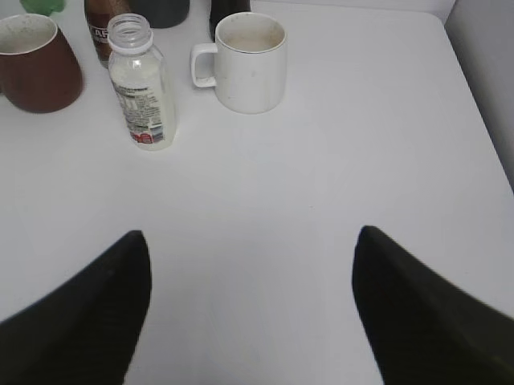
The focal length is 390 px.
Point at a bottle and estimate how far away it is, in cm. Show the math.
Location: (138, 72)
Endpoints: (115, 89), (166, 73)
Size in the image = √((166 - 115)² + (89 - 73)²) = 53 px
Physical size ≈ 5.1 cm
Distance = focal length · physical size / size in the image = 390 · 5.1 / 53 = 37.5 cm
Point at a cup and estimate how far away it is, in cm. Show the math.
Location: (40, 70)
Endpoints: (41, 15), (41, 111)
Size in the image = 111 - 15 = 96 px
Physical size ≈ 10.9 cm
Distance = focal length · physical size / size in the image = 390 · 10.9 / 96 = 44.3 cm
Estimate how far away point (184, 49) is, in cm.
55.5
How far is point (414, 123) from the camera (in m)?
0.483
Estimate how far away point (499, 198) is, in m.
0.422
